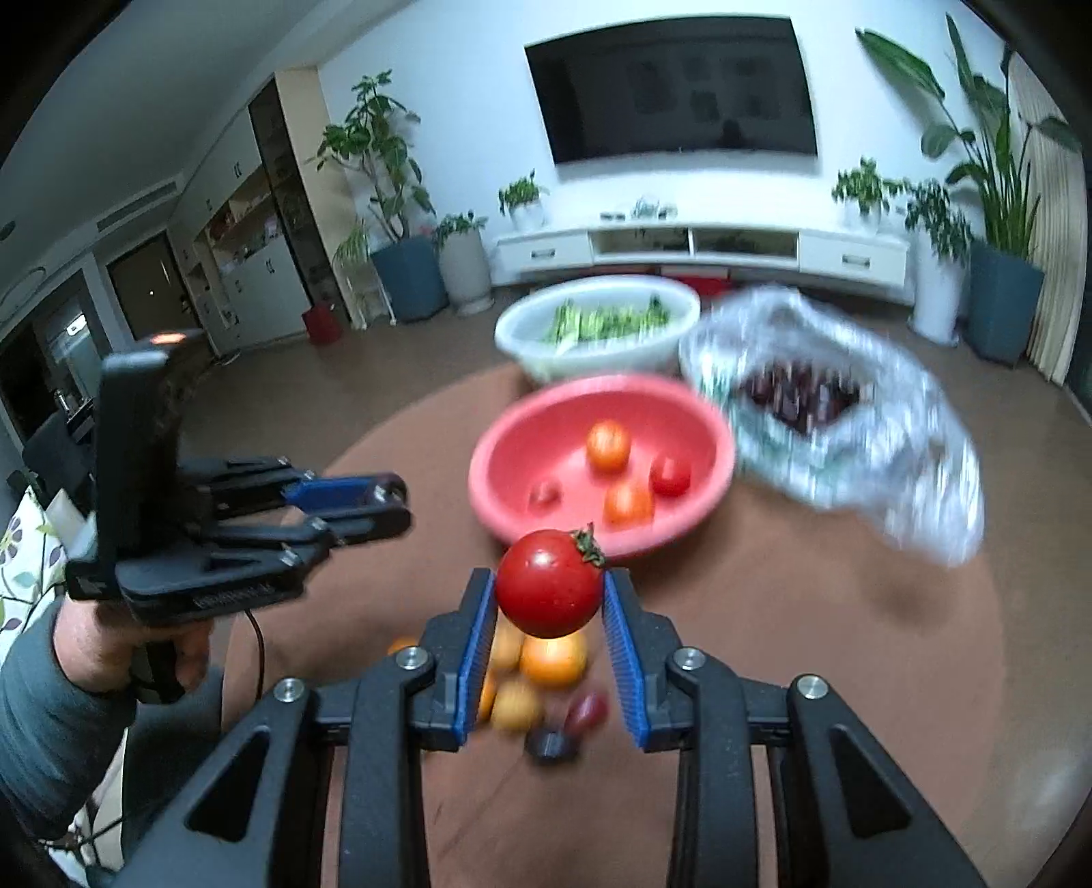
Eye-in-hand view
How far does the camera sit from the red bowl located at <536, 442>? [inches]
Roughly 14.4 inches.
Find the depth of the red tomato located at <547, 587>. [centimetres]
Roughly 10.6 centimetres.
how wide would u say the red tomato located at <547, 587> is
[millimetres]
Roughly 30 millimetres.
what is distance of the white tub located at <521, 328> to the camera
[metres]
Roughly 0.496 metres.
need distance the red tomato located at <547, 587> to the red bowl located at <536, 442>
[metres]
Roughly 0.266 metres.
